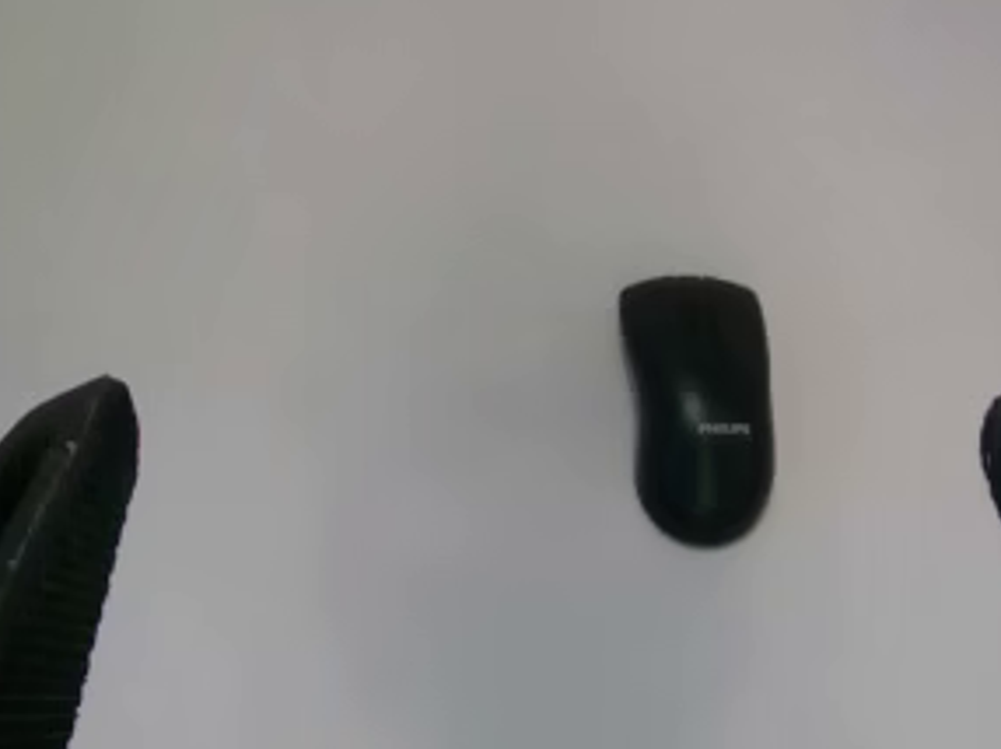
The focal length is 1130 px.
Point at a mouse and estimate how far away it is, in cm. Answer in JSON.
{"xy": [691, 320], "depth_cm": 44.7}
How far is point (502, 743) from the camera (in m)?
0.411
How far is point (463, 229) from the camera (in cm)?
48.5
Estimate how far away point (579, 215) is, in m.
0.495
